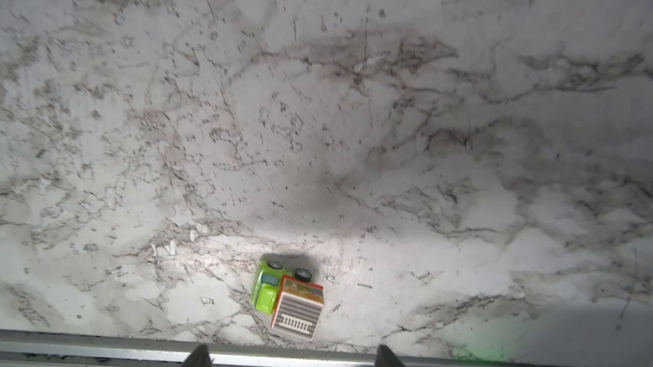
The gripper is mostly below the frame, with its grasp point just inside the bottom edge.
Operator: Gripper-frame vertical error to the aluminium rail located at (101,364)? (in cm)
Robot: 11.0 cm down
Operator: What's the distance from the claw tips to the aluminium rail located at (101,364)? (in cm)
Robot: about 20.8 cm
